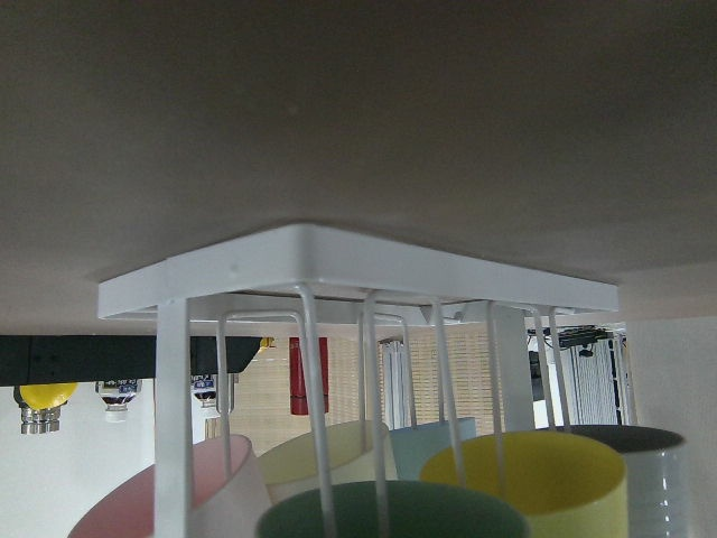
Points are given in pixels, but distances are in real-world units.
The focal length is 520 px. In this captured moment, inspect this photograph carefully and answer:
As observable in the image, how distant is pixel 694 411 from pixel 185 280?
1.21 metres

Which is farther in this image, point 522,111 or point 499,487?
point 499,487

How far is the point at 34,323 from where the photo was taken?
14.56 inches

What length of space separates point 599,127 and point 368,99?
0.04 meters

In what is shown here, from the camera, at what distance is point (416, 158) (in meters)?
0.09

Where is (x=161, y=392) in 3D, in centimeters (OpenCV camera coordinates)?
(-6.2, 3.8, 16.4)

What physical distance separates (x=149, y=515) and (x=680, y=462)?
0.716 feet

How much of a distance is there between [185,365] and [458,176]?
0.341 feet

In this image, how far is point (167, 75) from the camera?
6.0cm

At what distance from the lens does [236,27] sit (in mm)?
52

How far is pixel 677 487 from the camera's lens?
8.53 inches

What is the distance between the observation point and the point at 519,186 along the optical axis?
106 mm

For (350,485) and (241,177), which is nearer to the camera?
(241,177)

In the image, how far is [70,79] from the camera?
0.06 metres

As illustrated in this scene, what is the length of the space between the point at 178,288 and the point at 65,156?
8.3 centimetres

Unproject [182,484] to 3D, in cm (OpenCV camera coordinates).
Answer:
(-5.2, 6.2, 15.2)

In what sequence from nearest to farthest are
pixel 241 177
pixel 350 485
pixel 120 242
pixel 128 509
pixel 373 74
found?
pixel 373 74 < pixel 241 177 < pixel 120 242 < pixel 350 485 < pixel 128 509

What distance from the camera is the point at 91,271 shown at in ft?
0.60

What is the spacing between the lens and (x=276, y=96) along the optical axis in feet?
0.22

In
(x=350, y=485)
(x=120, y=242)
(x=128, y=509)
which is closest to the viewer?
(x=120, y=242)

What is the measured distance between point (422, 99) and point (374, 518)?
144 millimetres

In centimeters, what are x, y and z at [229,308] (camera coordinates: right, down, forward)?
(-6.3, 1.8, 25.3)

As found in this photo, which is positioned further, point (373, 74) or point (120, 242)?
point (120, 242)
